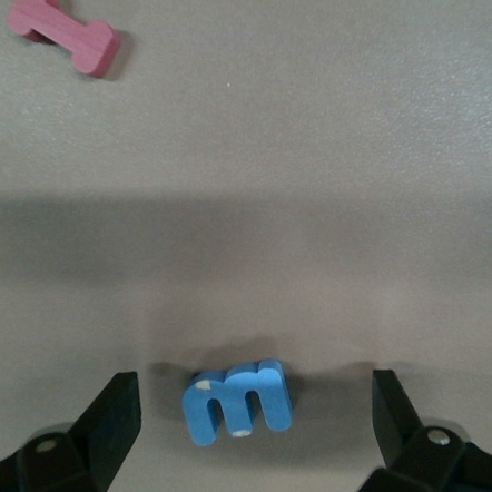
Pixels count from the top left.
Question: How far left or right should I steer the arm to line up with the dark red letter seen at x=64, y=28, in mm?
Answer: Centering the tool tip on the dark red letter seen at x=64, y=28 calls for a sideways translation of 58 millimetres to the left.

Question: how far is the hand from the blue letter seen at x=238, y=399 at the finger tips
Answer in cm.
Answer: The distance from the fingertips to the blue letter seen at x=238, y=399 is 1.7 centimetres.

